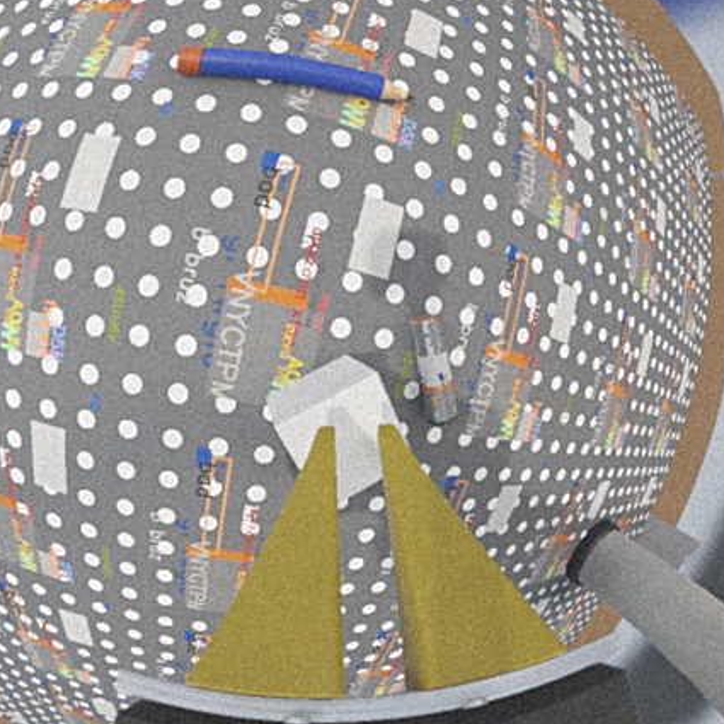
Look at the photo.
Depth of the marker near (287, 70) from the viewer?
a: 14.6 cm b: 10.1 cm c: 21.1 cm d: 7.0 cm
a
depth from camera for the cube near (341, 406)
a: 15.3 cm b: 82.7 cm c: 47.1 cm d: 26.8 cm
a
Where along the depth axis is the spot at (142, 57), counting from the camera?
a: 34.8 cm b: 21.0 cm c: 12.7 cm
c
